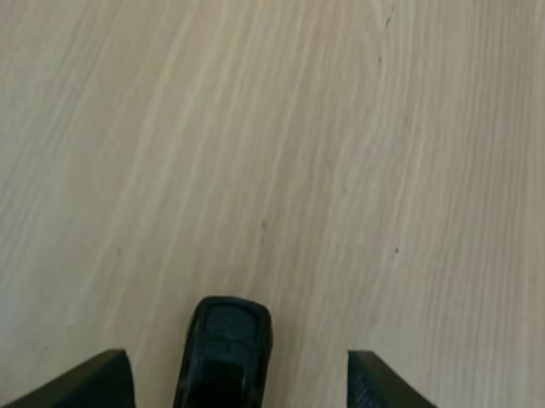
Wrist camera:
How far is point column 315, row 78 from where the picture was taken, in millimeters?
217

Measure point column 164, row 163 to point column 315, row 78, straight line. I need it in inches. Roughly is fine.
3

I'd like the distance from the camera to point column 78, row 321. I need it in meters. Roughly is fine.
0.17

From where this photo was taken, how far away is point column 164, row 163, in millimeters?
197

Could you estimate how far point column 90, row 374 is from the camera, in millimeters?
104

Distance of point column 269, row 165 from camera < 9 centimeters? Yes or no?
No

